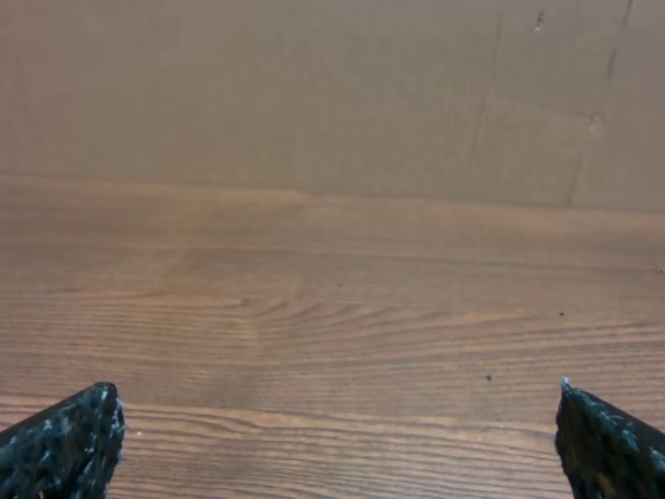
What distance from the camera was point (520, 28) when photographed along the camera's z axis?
20.37 inches

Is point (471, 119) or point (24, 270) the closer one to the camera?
point (24, 270)

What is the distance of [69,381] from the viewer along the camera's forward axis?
317mm

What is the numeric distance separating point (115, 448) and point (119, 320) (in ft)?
1.012

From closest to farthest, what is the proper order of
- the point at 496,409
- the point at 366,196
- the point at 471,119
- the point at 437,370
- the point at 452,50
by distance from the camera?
1. the point at 496,409
2. the point at 437,370
3. the point at 452,50
4. the point at 471,119
5. the point at 366,196

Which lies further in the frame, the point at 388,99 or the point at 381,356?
the point at 388,99

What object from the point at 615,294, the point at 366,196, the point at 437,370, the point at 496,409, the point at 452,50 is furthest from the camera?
the point at 366,196

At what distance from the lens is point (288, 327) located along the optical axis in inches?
14.70

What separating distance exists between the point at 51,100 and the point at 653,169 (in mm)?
800

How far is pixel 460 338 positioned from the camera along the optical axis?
368 mm

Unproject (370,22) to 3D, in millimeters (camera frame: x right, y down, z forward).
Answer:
(45, -265, 524)

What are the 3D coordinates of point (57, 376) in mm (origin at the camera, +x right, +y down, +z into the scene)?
(-193, 89, 321)

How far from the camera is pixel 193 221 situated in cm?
53.6

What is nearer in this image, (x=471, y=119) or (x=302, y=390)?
(x=302, y=390)

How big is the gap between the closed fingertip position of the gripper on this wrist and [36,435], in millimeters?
54

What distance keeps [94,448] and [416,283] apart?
373 millimetres

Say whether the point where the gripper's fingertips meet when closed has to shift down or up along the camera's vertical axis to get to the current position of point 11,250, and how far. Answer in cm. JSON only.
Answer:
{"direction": "up", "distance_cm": 3.3}

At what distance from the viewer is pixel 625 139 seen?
571 millimetres

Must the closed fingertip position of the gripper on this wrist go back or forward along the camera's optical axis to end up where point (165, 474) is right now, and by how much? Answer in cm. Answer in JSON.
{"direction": "forward", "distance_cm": 16.4}

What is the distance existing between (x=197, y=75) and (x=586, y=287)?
507 mm

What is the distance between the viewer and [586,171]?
1.949ft

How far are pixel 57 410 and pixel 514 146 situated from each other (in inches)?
23.77

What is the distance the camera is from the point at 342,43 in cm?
53.6

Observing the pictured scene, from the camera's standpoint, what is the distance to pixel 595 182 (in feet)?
1.971

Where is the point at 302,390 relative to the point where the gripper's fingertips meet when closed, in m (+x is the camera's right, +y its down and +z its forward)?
(-0.023, 0.065, 0.221)

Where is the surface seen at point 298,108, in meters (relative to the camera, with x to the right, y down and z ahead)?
(-0.043, -0.179, 0.576)

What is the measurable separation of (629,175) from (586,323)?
1.038 feet
